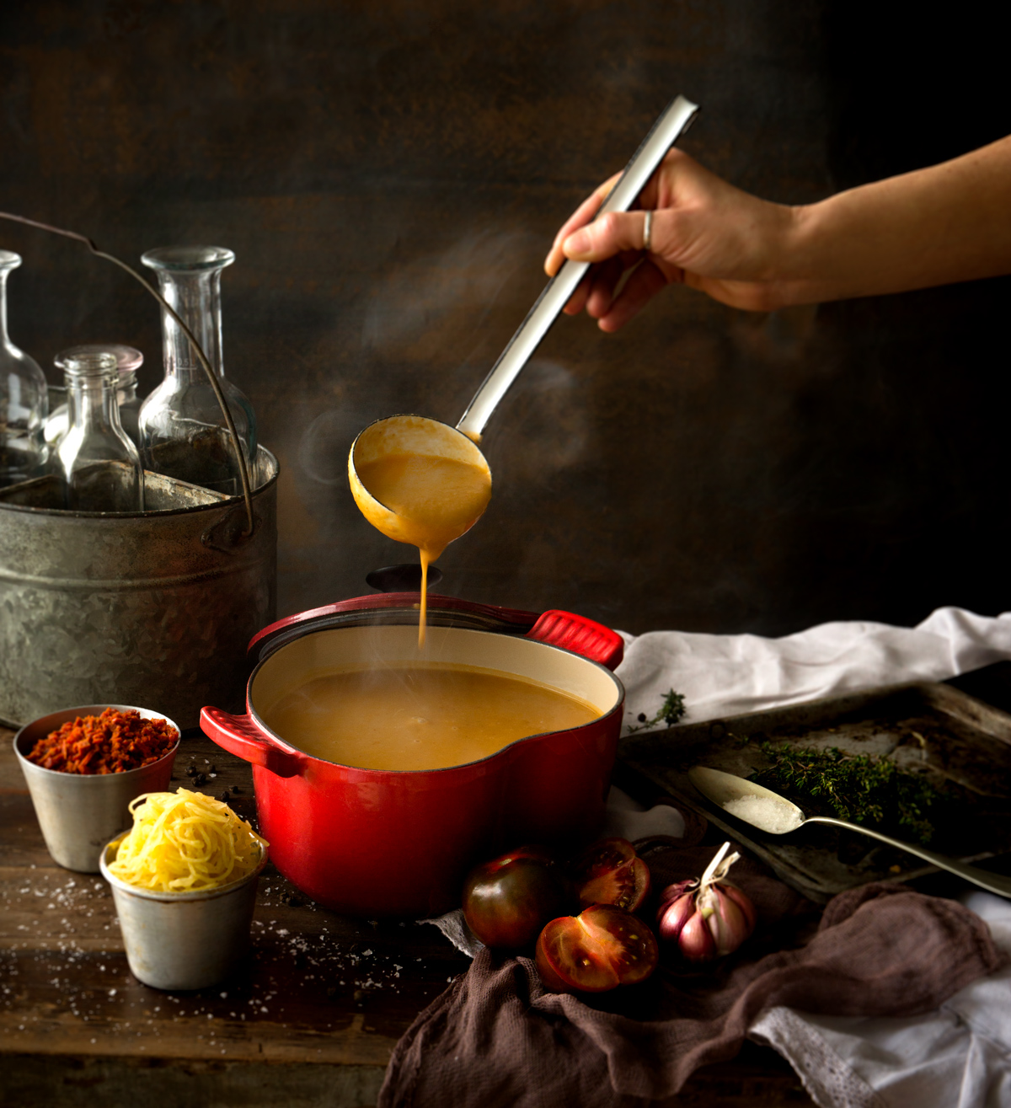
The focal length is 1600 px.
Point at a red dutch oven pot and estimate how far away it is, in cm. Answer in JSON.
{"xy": [436, 805], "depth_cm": 86.8}
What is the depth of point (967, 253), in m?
1.27
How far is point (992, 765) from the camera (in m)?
1.09
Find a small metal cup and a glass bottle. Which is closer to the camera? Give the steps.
Small metal cup: at (183, 928), depth ≈ 82.7 cm
Glass bottle: at (186, 383), depth ≈ 108.9 cm
Compare the depths: 82.7 < 108.9
Closer: small metal cup
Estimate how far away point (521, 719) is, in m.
1.02
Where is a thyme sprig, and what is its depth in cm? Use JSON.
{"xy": [853, 788], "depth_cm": 99.9}
